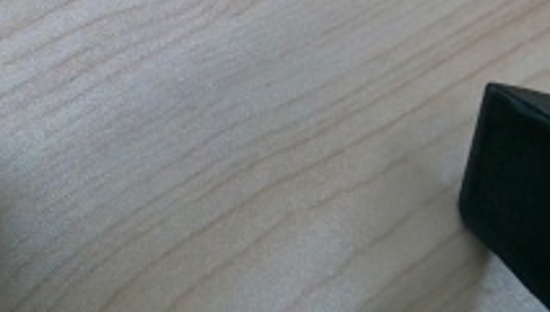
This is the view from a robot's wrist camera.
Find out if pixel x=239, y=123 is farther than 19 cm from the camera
No
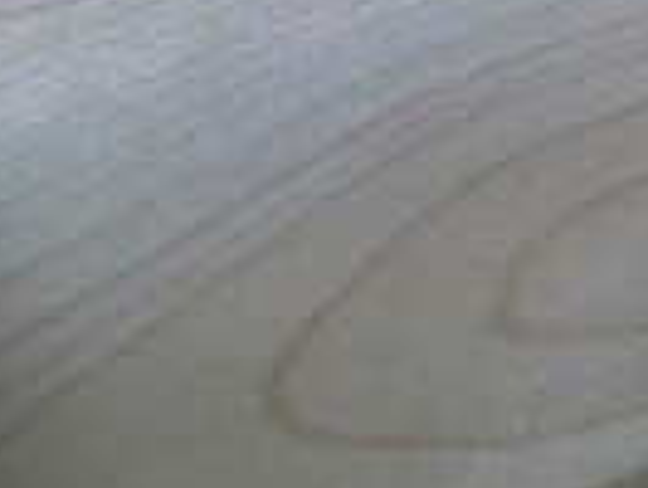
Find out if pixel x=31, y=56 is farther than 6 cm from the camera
Yes
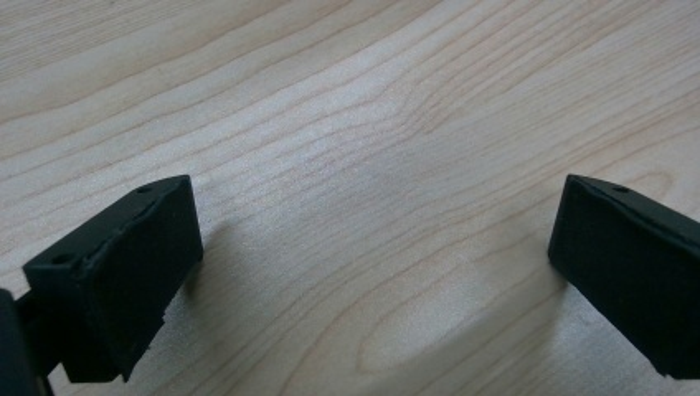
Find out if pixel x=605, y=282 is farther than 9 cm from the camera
No
